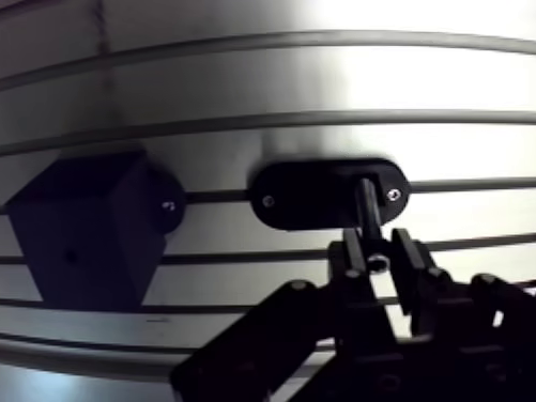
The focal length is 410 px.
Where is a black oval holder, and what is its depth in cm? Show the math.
Location: (311, 198)
Endpoints: (246, 197), (411, 190)
Apparent size = √((411 - 246)² + (197 - 190)²) = 165 px
True size ≈ 10.8 cm
Depth = focal length × true size / apparent size = 410 × 10.8 / 165 = 26.8 cm
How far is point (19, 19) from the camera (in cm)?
20.7
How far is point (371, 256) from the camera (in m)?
0.17
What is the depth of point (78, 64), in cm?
23.1
